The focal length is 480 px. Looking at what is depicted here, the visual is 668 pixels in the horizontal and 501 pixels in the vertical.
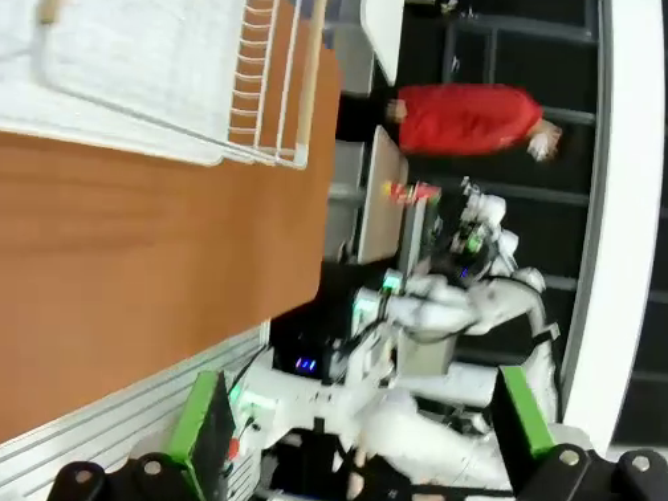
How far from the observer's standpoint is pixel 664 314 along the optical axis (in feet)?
10.04

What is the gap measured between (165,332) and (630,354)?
3580mm

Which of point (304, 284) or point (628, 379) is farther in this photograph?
point (628, 379)

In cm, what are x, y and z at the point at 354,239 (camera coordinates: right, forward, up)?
(9.5, 222.0, 5.2)

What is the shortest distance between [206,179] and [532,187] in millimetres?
3252

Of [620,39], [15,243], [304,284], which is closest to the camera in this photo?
[15,243]

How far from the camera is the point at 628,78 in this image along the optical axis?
2969mm

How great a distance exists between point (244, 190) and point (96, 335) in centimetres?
36.4

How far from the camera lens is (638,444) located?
10.329ft

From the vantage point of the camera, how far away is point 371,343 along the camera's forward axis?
2.22 m

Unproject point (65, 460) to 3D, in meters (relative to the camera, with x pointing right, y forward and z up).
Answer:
(-0.337, 0.494, -0.260)

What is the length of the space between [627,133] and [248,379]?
10.806 ft

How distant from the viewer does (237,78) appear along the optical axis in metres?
0.65

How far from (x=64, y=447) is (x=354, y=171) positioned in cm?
179.8

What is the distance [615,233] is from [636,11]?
179.6 centimetres

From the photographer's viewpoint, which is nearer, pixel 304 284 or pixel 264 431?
pixel 264 431

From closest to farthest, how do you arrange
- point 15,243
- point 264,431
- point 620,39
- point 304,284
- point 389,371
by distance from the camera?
1. point 15,243
2. point 264,431
3. point 304,284
4. point 389,371
5. point 620,39

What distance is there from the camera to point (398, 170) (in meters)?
2.41

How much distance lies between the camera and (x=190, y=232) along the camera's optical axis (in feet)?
1.97

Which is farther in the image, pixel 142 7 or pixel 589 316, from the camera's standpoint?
pixel 589 316

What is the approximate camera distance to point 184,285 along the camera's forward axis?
0.60 meters

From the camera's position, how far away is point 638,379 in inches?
123.72

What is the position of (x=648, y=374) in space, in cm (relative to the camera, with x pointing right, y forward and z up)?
(245.6, 311.6, -98.3)
